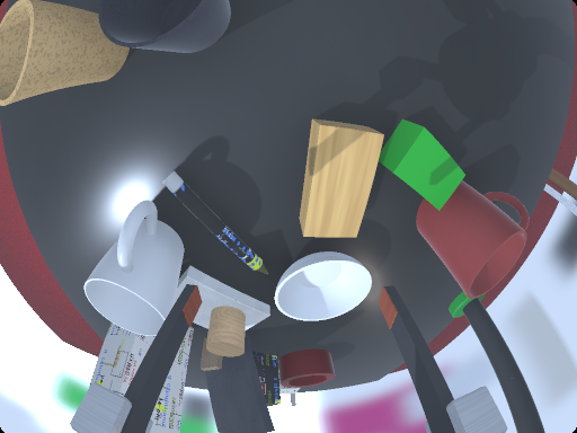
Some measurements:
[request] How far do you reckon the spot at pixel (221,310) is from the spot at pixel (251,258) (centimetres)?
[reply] 8.1
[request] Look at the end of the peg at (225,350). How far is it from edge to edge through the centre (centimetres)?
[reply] 4.1
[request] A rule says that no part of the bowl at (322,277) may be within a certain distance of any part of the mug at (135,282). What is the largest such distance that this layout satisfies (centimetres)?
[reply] 8.6
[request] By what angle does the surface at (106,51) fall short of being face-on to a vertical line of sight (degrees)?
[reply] 89
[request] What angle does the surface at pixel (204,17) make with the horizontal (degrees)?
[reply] 87
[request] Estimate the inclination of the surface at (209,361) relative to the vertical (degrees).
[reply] 1
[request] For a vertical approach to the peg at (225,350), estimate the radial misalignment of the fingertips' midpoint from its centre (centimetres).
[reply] 15.3
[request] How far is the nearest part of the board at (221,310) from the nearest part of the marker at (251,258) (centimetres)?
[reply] 4.7
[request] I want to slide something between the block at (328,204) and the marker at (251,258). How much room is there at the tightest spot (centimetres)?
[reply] 5.2
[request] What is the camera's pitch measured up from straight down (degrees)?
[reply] 33
